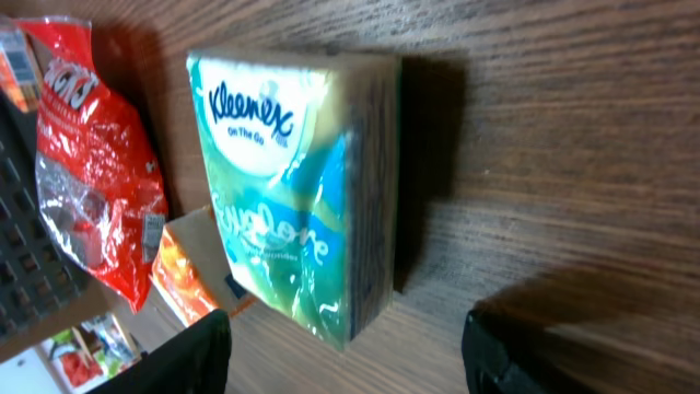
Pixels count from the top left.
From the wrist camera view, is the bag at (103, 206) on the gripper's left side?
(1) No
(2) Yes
2

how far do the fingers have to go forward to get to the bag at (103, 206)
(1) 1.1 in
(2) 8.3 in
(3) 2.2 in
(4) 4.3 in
4

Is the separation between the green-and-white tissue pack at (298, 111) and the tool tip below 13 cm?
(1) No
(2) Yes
2

